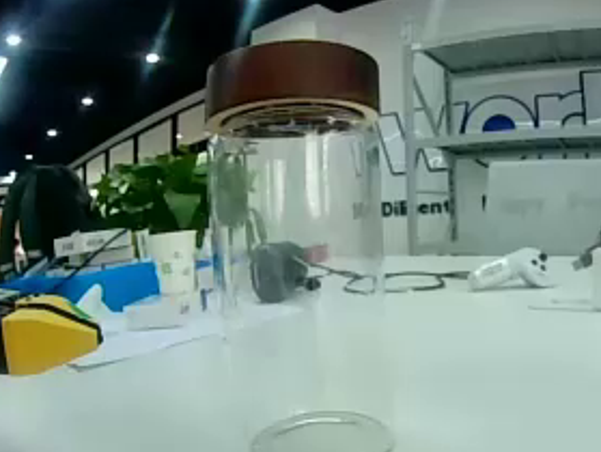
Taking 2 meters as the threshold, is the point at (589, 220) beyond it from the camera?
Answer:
No.
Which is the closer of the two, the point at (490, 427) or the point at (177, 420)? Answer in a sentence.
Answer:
The point at (490, 427) is nearer.
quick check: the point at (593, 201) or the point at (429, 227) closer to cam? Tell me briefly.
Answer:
The point at (593, 201), it seems.
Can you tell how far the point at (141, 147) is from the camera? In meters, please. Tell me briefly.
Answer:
Around 5.705 meters.
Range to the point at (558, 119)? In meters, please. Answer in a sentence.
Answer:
The depth is 2.307 meters.
